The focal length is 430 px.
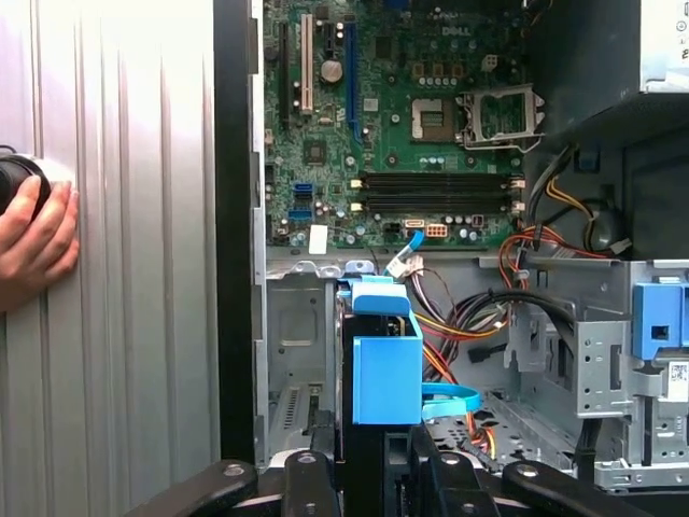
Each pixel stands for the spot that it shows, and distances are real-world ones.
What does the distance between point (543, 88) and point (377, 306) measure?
1.142ft

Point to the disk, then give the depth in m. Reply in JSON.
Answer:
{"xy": [384, 372], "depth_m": 0.119}

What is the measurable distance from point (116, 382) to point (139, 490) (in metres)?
0.109

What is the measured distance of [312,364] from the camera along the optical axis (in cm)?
41.3

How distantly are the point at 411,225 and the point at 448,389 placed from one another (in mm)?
157

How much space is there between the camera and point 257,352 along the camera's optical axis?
247mm

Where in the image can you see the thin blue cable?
[449, 401]

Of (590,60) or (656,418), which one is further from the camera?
(590,60)

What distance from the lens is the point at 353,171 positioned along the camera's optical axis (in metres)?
0.396

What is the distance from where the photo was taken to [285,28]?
0.385m

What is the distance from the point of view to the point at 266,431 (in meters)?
0.249

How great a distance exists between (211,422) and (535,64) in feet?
1.502

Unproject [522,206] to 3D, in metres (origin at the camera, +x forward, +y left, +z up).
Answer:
(0.386, -0.162, 0.053)

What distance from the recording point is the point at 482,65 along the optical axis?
1.295 ft

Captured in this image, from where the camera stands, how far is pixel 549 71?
365 millimetres

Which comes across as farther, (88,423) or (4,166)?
(88,423)

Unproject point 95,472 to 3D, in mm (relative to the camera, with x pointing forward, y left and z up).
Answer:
(409, 243, -202)

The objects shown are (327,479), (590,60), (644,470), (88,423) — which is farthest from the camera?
(88,423)

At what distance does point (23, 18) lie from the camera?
395 mm
